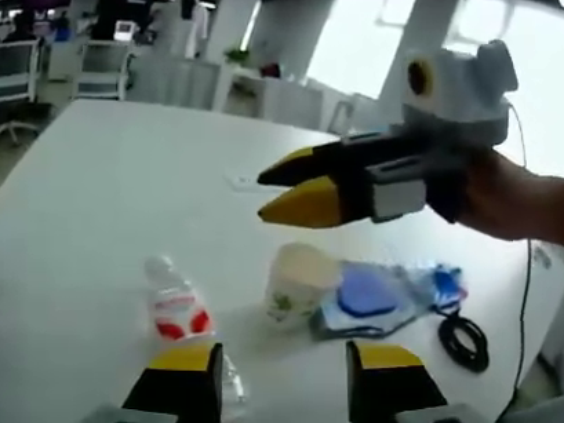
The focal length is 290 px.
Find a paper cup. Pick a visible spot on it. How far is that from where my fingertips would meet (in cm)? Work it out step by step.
Where the fingertips would meet: at (270, 333), depth ≈ 12.4 cm
Paper cup: at (305, 273), depth ≈ 28.3 cm
Ahead = object depth − fingertip depth = 28.3 − 12.4 = 15.9 cm
Right of the fingertips ≈ 3.1 cm
Down from the fingertips ≈ 0.1 cm
Straight-line distance = √(ahead² + right² + down²) = √(15.9² + 3.1² + 0.1²) = 16.2 cm
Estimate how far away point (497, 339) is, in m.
0.40
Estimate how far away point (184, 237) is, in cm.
39.6
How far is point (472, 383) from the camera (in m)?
0.30
